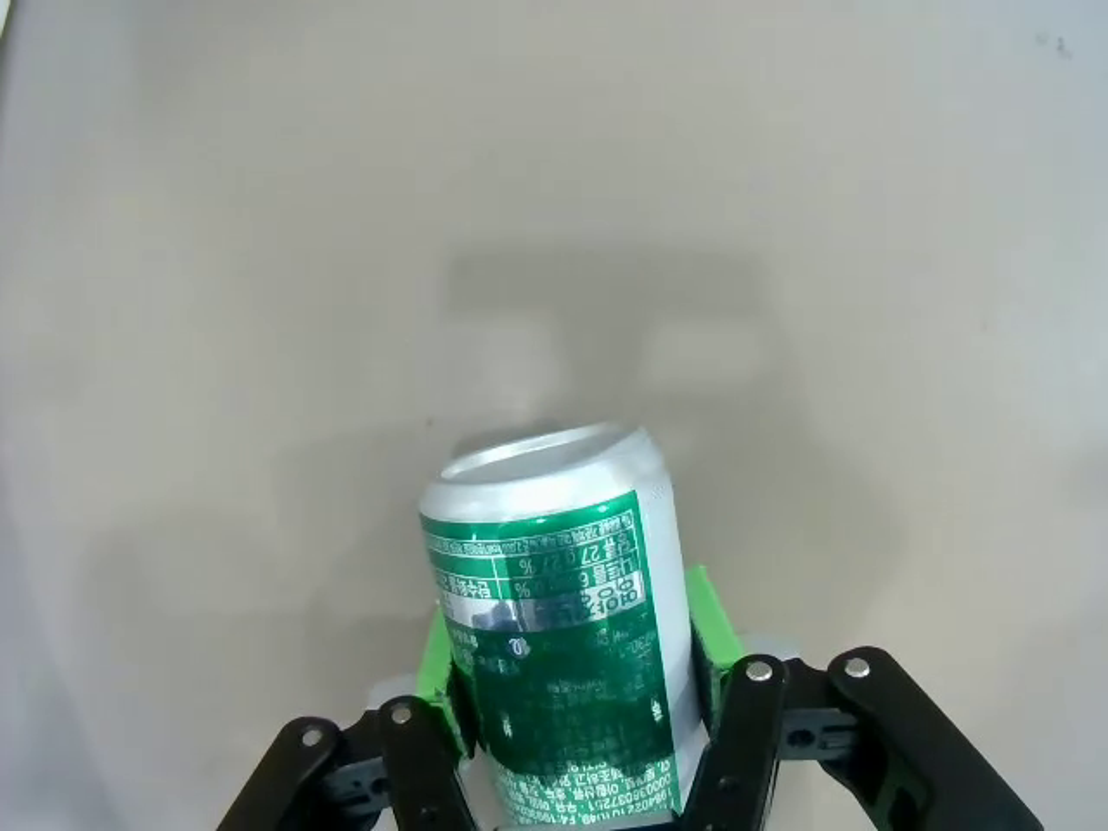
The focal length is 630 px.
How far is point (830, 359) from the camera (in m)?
0.155
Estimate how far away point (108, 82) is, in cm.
12.6
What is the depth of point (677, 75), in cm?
14.3
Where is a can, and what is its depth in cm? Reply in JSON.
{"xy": [547, 528], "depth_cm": 10.4}
